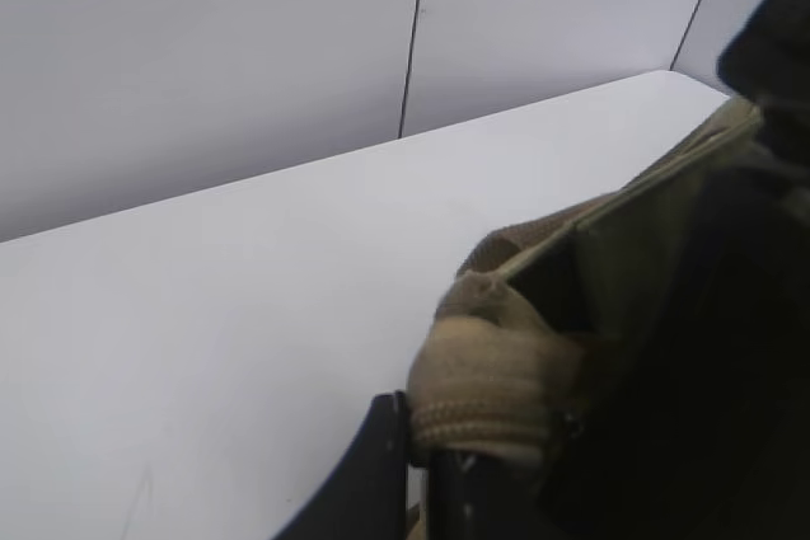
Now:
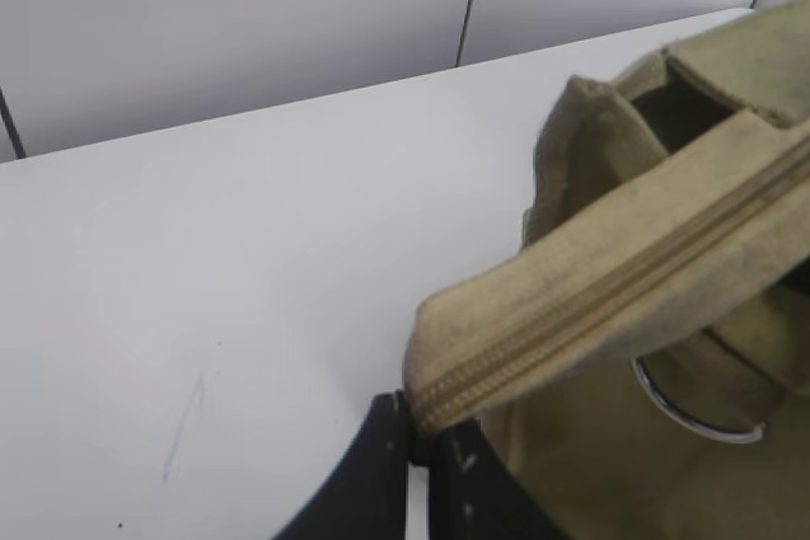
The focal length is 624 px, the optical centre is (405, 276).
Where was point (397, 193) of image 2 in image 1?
[345, 266]
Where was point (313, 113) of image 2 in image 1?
[259, 191]
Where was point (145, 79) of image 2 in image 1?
[88, 167]
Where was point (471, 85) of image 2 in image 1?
[413, 156]
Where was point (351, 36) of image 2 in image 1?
[295, 114]
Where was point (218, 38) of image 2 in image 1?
[161, 124]
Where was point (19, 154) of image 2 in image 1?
out of view
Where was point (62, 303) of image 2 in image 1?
out of view
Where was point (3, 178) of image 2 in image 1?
out of view
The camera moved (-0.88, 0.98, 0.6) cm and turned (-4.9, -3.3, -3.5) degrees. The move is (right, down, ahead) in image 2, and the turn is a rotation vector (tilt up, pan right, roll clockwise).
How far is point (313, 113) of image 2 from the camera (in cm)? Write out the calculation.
In image 1: (259, 191)
Lens distortion: small
Corrected for the turn = (259, 191) rotated by (4.9, 3.3, 3.5) degrees = (302, 129)
Parallax in y = 129 - 113 = 16 px
Pixels from centre = 129 - 276 = -147 px
Depth = (focal length × move down - pixels from centre × move ahead) / parallax = (624 × 0.98 - (-147) × 0.6) / 16 = (611.52 - (-88.2)) / 16 = 699.72 / 16 = 43.7 cm
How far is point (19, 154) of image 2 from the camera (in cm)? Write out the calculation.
In image 1: out of view, so can't triangulate
Estimated depth ≈ 41.0 cm
